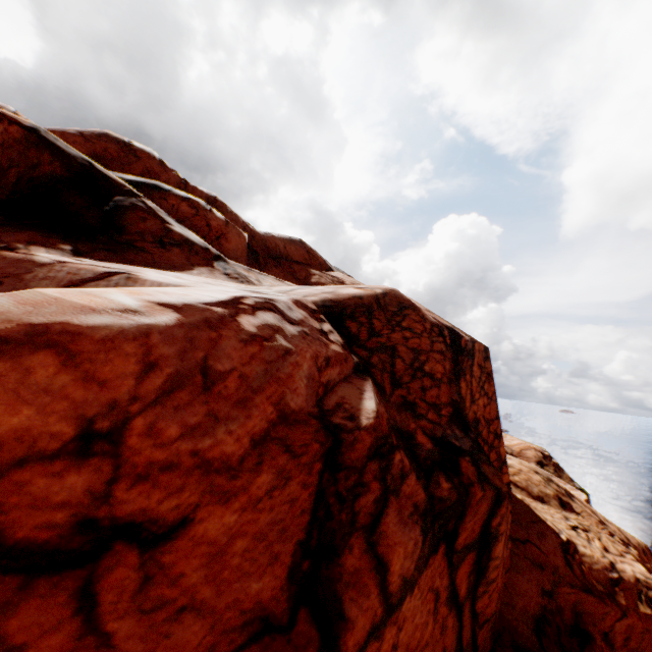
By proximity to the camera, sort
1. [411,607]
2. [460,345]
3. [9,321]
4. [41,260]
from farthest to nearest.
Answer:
[460,345] > [41,260] > [411,607] > [9,321]

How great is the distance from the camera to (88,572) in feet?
10.0

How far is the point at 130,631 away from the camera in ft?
10.6

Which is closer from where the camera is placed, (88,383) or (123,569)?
(88,383)

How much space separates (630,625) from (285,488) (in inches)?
461

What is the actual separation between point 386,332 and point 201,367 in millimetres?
5009

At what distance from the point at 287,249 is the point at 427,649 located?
72.5ft

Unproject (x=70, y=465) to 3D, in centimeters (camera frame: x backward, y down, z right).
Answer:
(-279, 119, -218)

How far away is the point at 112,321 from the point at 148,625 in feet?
10.2

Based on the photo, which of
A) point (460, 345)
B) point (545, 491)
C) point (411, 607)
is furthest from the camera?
point (545, 491)

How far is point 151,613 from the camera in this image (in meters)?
3.33

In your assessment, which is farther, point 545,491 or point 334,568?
point 545,491

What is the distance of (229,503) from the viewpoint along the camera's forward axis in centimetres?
377

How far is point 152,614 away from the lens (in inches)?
131

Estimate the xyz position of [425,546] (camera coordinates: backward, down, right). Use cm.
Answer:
(-529, 358, 161)

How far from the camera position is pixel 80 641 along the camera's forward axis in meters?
3.03

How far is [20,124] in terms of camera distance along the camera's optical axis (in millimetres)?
10273

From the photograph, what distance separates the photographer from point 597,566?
33.0 feet

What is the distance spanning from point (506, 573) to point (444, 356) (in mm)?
6319

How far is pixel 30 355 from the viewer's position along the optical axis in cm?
260

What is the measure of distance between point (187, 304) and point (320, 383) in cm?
245

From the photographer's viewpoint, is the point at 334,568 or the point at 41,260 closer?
the point at 334,568

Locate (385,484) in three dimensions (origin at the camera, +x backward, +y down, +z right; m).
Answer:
(-5.09, 2.47, 0.93)
